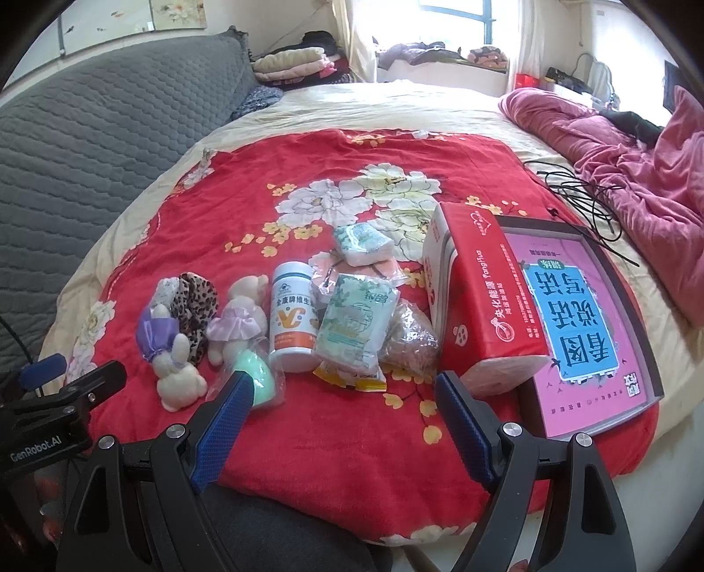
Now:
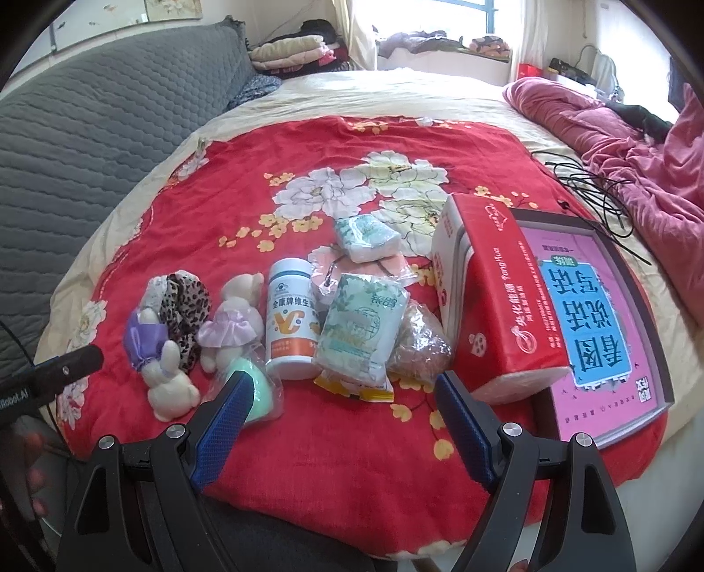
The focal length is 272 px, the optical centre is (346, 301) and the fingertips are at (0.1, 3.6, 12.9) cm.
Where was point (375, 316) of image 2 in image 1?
[368, 311]
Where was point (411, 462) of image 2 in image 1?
[403, 447]
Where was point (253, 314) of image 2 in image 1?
[258, 312]
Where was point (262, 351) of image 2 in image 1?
[266, 343]
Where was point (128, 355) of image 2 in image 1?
[140, 348]
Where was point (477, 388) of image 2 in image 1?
[461, 375]
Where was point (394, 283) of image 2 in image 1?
[386, 282]
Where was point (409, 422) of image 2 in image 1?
[401, 410]
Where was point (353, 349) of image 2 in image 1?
[348, 340]
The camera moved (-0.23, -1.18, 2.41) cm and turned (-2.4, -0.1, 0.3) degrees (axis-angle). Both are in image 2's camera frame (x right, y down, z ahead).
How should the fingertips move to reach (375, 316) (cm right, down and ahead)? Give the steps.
Same point in image 1: (368, 311)
Lens distortion: small
Corrected for the turn = (368, 311) rotated by (2.4, 0.1, -0.3) degrees = (368, 299)
Shift in y = 299 - 316 = -17 px
Pixels from centre = 299 - 301 = -2 px
Depth = (focal length × move down - pixels from centre × move ahead) / shift = (272 × (-1.18) - (-2) × 2.41) / (-17) = (-320.96 - (-4.82)) / (-17) = -316.14 / (-17) = 18.6 cm
Right of the camera = (x - centre x) × depth / focal length = (375 - 346) × 18.6 / 272 = 2.0 cm
Down from the camera = (y - centre y) × depth / focal length = (316 - 301) × 18.6 / 272 = 1.0 cm
From the fingertips = (right, down, depth) - fingertips = (2.0, 1.0, 18.6) - (0.1, 3.6, 12.9) = (1.9, -2.6, 5.7) cm
Would closing now pinch that exact spot? no
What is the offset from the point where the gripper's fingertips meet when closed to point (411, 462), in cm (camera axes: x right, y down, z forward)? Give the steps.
Same point in image 1: (403, 447)
Lens distortion: too large to triangulate
Depth ≈ 17.1 cm
Right of the camera ≈ 4.8 cm
Down from the camera ≈ 11.9 cm
From the fingertips = (right, down, depth) - fingertips = (4.8, 11.9, 17.1) - (0.1, 3.6, 12.9) = (4.7, 8.3, 4.2) cm
Would closing now pinch that exact spot? no
